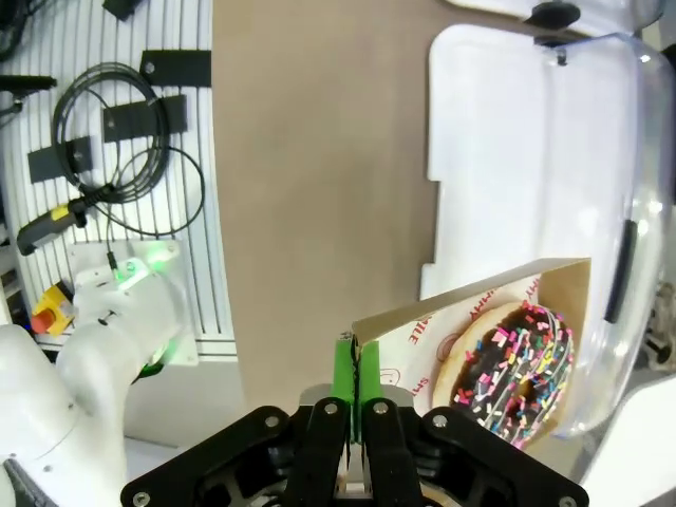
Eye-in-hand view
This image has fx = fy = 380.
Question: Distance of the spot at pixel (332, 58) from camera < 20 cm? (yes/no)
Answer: No.

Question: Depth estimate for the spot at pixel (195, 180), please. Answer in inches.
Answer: 22.3 in.

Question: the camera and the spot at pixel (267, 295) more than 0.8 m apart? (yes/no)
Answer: No.

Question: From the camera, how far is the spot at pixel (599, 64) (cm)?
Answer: 37.1 cm.

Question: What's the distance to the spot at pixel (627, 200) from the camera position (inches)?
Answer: 17.0 in.

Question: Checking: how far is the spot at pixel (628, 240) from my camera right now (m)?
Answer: 0.254 m.

